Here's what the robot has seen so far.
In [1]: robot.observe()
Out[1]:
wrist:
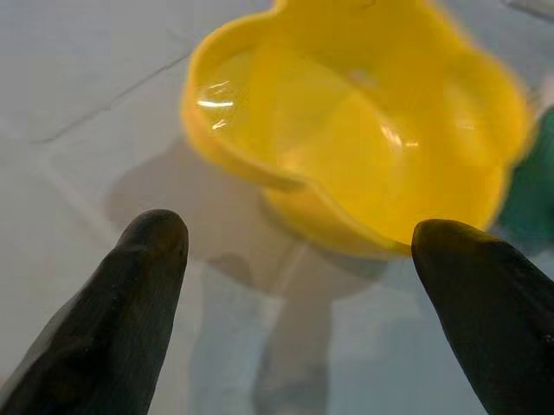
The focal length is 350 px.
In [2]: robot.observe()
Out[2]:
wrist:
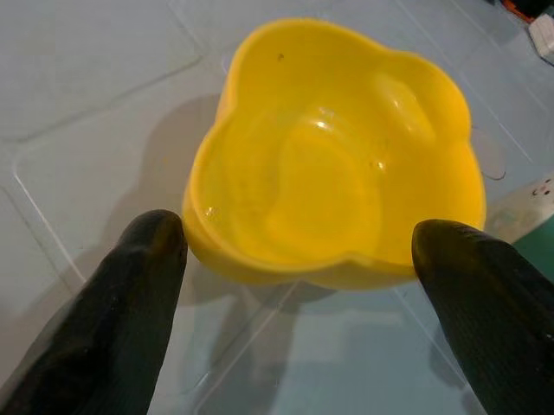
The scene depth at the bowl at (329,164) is 16.8 centimetres.
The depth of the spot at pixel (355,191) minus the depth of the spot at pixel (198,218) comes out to 7.4 centimetres.
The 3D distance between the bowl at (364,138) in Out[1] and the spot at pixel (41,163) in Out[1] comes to 14.5 centimetres.
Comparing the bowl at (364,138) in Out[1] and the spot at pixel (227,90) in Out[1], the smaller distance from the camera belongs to the spot at pixel (227,90) in Out[1].
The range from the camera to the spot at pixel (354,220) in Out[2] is 16.1 centimetres.
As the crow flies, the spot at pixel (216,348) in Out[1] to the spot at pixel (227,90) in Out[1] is 9.7 centimetres.
